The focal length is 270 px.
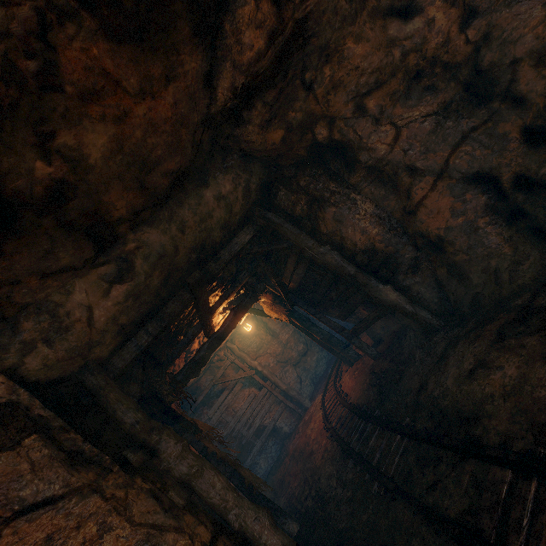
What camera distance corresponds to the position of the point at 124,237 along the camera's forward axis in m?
4.14

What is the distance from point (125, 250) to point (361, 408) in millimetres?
5739

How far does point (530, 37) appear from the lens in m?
3.42

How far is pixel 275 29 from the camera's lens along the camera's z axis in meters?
3.53

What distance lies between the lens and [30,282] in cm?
320

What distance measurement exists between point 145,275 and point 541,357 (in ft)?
16.4

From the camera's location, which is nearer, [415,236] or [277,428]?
[415,236]

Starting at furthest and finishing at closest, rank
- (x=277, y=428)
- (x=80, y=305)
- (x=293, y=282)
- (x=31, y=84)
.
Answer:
(x=277, y=428), (x=293, y=282), (x=80, y=305), (x=31, y=84)

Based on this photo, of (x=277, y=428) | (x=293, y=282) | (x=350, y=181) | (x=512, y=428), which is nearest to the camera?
(x=512, y=428)

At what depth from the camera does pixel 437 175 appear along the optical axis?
4484 mm

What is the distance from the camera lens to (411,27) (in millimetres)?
4082

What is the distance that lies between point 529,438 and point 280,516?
16.9 feet

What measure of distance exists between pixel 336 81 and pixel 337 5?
88 centimetres

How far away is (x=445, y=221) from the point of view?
4469 mm

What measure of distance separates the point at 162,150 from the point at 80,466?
12.9 feet

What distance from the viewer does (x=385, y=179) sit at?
17.2 feet

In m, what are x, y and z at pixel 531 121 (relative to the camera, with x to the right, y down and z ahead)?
(3.47, -2.03, 3.66)

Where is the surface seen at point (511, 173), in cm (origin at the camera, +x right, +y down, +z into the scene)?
(337, -141, 386)

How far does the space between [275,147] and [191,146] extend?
5.05 ft

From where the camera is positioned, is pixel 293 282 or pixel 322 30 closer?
pixel 322 30

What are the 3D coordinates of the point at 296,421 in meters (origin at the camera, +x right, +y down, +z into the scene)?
(0.99, 6.29, 11.54)

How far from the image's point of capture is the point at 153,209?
4277mm

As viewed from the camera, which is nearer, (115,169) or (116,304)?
(115,169)
